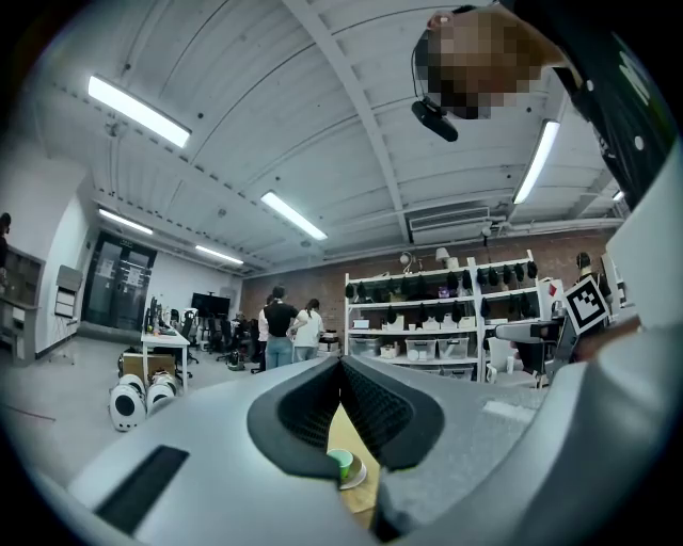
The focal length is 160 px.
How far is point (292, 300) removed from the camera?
162.00 inches

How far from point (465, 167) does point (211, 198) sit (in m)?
3.67

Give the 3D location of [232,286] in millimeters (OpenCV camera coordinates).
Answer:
(-3692, 398, 4911)

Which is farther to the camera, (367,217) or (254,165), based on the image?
(367,217)

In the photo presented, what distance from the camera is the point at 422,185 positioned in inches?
74.85

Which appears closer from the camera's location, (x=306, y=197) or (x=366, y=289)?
(x=306, y=197)

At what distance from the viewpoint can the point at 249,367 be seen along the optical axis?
3.04m

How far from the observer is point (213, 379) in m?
2.12

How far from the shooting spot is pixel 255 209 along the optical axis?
233.2 centimetres

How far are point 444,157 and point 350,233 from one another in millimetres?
2113

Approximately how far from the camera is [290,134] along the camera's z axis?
1.30 metres

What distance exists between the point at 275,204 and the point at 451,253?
3.02 metres

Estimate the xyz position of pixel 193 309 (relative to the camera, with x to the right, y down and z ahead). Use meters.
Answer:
(-3.357, 0.806, 2.908)

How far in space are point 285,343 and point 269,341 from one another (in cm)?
20.9

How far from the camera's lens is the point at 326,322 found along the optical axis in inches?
139.22

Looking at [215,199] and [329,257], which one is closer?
[215,199]

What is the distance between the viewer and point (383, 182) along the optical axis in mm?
1938

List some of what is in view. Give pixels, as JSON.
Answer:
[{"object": "cup", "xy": [343, 462]}]
